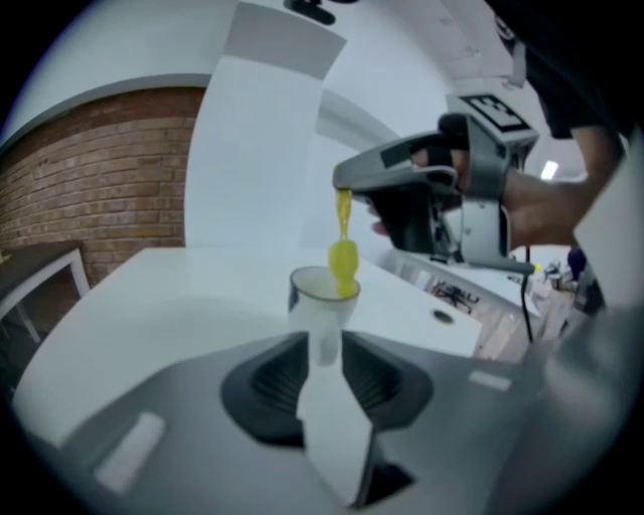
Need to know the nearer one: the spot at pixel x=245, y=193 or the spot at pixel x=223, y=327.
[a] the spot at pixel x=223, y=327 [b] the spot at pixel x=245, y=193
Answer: [a]
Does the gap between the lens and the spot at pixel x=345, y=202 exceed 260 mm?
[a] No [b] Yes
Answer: [a]
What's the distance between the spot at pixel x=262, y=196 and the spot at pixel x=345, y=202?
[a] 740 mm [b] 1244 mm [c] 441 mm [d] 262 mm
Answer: [c]
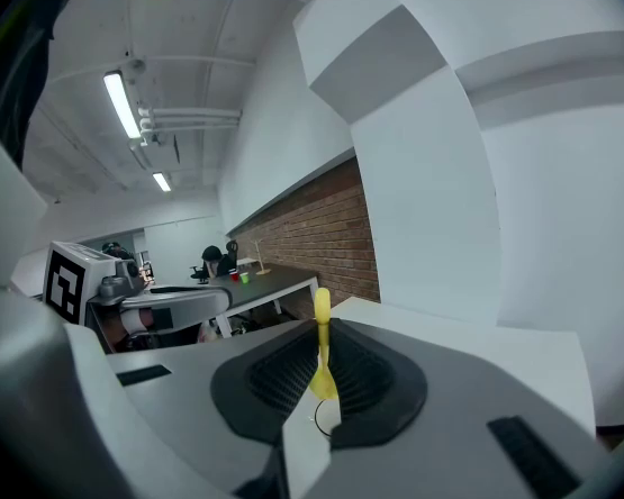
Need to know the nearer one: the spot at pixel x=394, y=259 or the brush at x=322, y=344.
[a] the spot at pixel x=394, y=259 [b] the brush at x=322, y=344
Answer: [b]
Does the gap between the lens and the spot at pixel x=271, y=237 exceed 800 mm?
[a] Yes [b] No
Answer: [a]
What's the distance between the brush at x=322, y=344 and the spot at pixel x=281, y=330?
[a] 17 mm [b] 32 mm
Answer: [b]
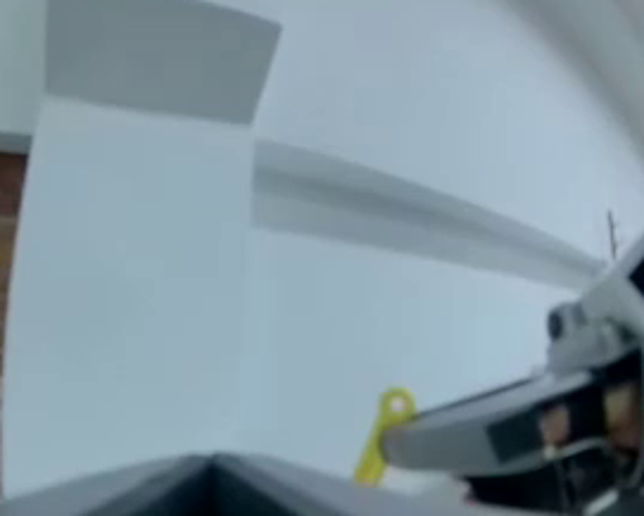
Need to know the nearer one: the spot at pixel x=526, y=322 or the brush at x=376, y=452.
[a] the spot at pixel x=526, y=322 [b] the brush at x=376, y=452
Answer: [b]
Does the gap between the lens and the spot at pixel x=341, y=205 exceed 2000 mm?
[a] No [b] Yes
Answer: [a]
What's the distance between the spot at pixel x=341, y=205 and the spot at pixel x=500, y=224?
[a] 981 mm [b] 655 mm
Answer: [b]
